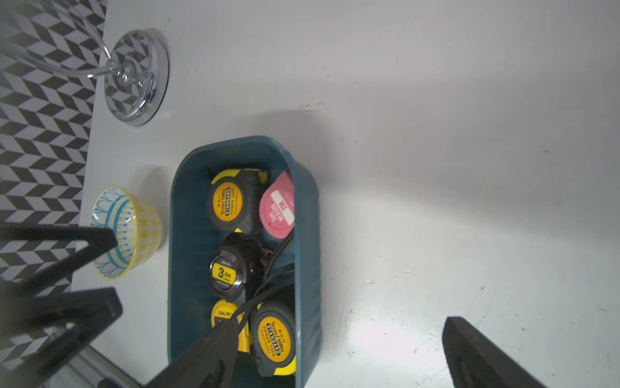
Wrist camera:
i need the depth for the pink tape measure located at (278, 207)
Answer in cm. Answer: 23.4 centimetres
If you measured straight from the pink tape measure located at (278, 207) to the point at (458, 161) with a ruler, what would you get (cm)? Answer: 17.8 centimetres
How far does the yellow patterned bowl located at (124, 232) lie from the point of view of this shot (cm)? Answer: 34.9 centimetres
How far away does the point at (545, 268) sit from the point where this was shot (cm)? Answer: 16.9 centimetres
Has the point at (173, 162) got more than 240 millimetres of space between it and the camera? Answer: yes
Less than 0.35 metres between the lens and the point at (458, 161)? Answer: yes
